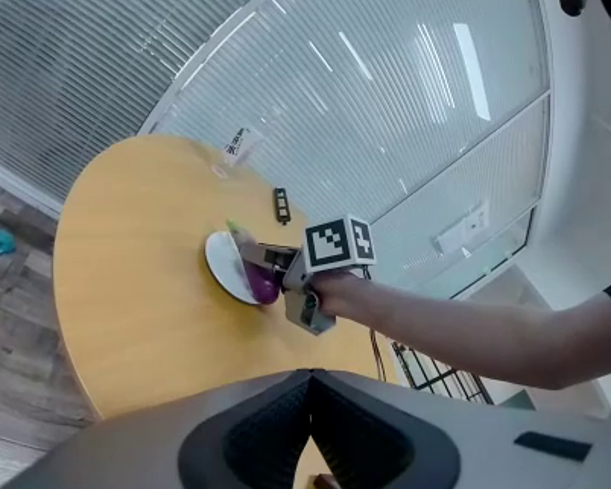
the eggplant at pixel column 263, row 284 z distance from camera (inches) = 14.1
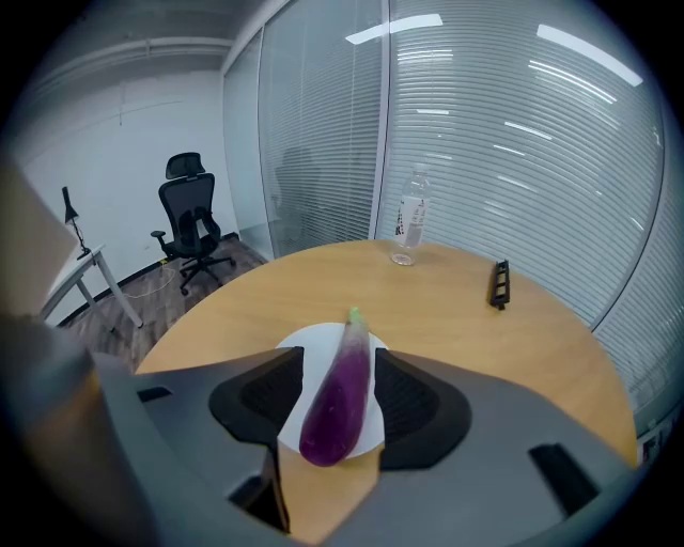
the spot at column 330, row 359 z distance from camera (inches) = 7.0
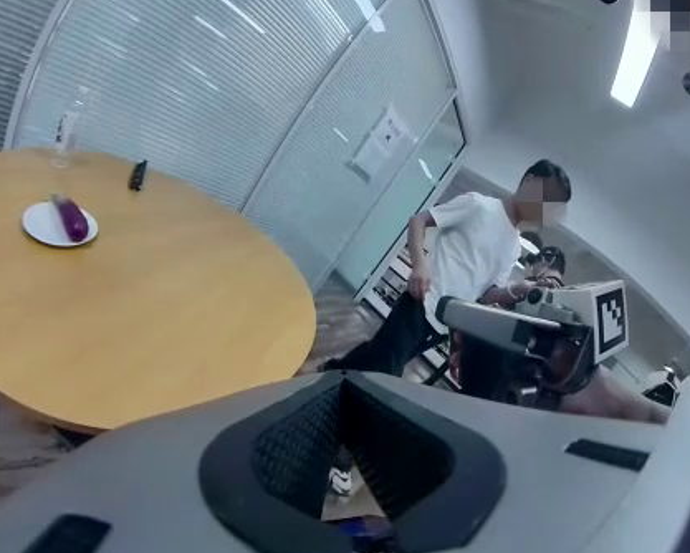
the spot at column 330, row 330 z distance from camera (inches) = 87.1
